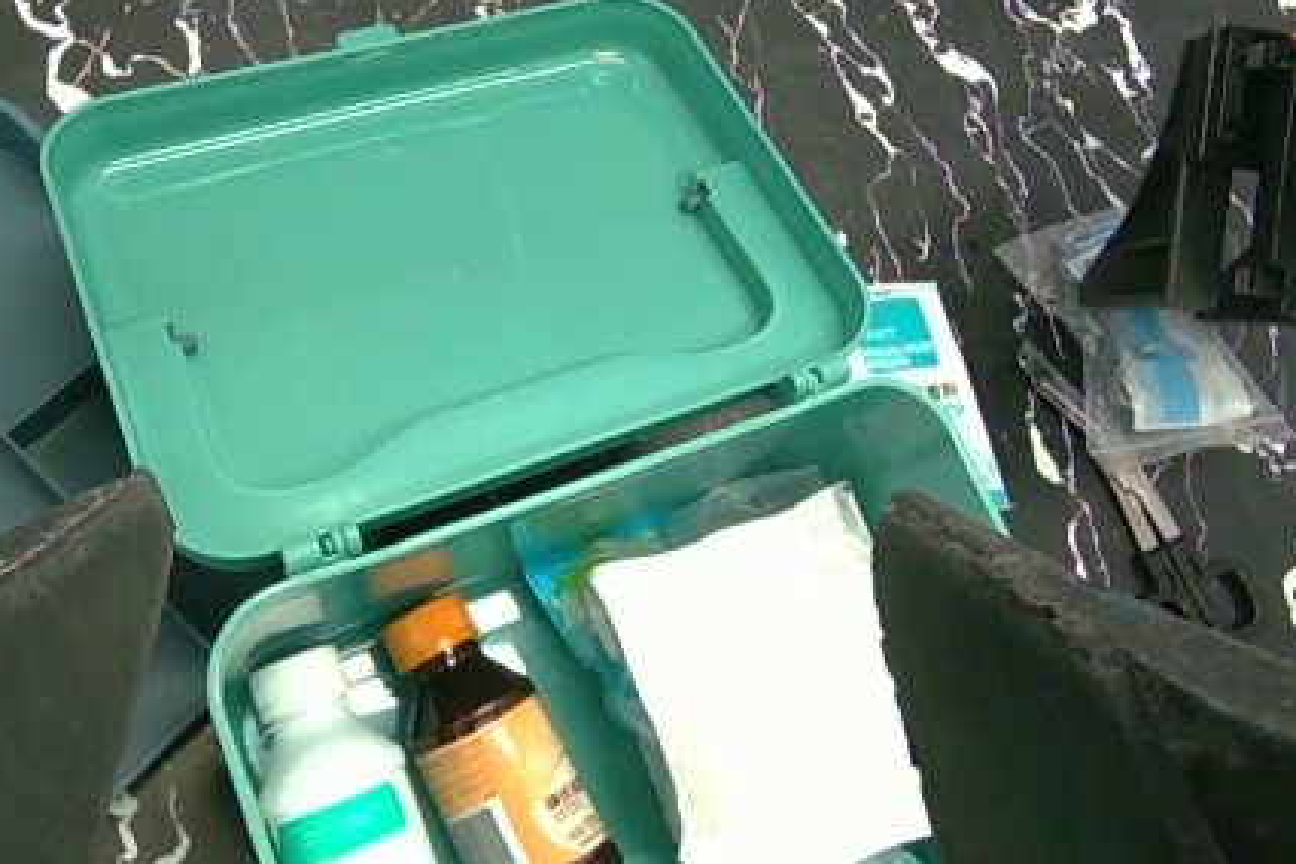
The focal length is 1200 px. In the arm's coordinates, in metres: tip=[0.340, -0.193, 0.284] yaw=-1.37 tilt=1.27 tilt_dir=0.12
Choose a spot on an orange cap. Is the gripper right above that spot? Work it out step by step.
Orange cap: at (433, 628)
Going straight down, the gripper lands at: (339, 713)
Error right in the image ≈ 0.028 m
Error up in the image ≈ 0.027 m
Image right, in the arm's axes = (cos(yaw), sin(yaw)) = (cos(-1.37), sin(-1.37)) = (0.199, -0.980)
Image up, in the arm's axes = (-sin(yaw), cos(yaw)) = (0.980, 0.199)
Move = error right · image right + error up · image up = 0.028 · (0.199, -0.980) + 0.027 · (0.980, 0.199) = (0.032, -0.022) m
New position = tip + move = (0.340, -0.193) + (0.032, -0.022) = (0.372, -0.215) m
Length of the move = √(0.032² + (-0.022)²) = 0.039 m
Lined up (within 0.02 m)? 0.039 ≥ 0.02, so no
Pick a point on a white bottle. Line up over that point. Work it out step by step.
White bottle: at (339, 798)
Going straight down, the gripper lands at: (339, 713)
Error right in the image ≈ 0.001 m
Error up in the image ≈ -0.025 m
Image right, in the arm's axes = (cos(yaw), sin(yaw)) = (cos(-1.37), sin(-1.37)) = (0.199, -0.980)
Image up, in the arm's axes = (-sin(yaw), cos(yaw)) = (0.980, 0.199)
Move = error right · image right + error up · image up = 0.001 · (0.199, -0.980) + (-0.025) · (0.980, 0.199) = (-0.024, -0.006) m
New position = tip + move = (0.340, -0.193) + (-0.024, -0.006) = (0.316, -0.199) m
Length of the move = √((-0.024)² + (-0.006)²) = 0.025 m
Lined up before moving (within 0.02 m)? 0.025 ≥ 0.02, so no
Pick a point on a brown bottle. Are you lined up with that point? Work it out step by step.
Brown bottle: at (500, 774)
Going straight down, the gripper lands at: (339, 713)
Error right in the image ≈ 0.048 m
Error up in the image ≈ -0.017 m
Image right, in the arm's axes = (cos(yaw), sin(yaw)) = (cos(-1.37), sin(-1.37)) = (0.199, -0.980)
Image up, in the arm's axes = (-sin(yaw), cos(yaw)) = (0.980, 0.199)
Move = error right · image right + error up · image up = 0.048 · (0.199, -0.980) + (-0.017) · (0.980, 0.199) = (-0.007, -0.050) m
New position = tip + move = (0.340, -0.193) + (-0.007, -0.050) = (0.333, -0.243) m
Length of the move = √((-0.007)² + (-0.050)²) = 0.050 m
Lined up (within 0.02 m)? 0.050 ≥ 0.02, so no
